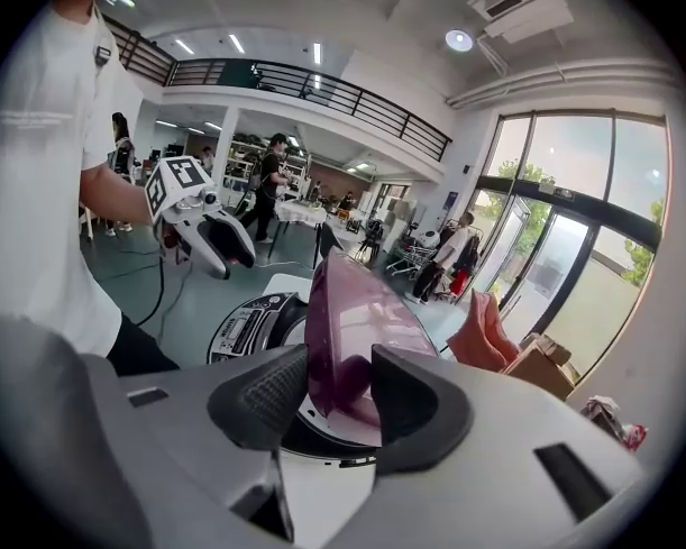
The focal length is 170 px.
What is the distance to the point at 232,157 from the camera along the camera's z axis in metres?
3.391

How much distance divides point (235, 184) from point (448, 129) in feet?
19.340

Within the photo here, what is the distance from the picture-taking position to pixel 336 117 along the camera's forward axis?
278.9 centimetres

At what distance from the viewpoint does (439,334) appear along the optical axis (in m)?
2.099

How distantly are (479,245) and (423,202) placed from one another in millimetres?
2094

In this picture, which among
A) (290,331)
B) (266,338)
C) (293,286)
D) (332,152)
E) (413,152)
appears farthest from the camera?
(332,152)

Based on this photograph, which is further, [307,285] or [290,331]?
[307,285]

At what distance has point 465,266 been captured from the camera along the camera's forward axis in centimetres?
257.0

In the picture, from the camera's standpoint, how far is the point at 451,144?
3.270 m

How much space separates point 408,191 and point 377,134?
2404 millimetres

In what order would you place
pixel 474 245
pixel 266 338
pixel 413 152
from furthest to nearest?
pixel 413 152
pixel 474 245
pixel 266 338

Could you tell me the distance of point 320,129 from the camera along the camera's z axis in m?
3.148

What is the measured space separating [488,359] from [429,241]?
225.0 centimetres

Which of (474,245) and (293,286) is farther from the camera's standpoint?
(474,245)

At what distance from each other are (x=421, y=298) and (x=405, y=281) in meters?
0.679

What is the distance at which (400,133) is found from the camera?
3.210 meters

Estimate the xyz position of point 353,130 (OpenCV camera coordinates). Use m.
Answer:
(0.227, -3.162, 3.036)

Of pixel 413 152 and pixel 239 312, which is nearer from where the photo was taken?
pixel 239 312

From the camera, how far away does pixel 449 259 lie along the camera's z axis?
91.63 inches

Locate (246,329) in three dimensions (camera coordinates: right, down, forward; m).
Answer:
(-0.135, 0.078, 0.215)

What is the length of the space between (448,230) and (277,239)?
3347mm

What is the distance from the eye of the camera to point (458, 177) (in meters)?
3.107

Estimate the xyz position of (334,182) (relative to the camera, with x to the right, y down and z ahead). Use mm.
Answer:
(-327, -3349, 5685)
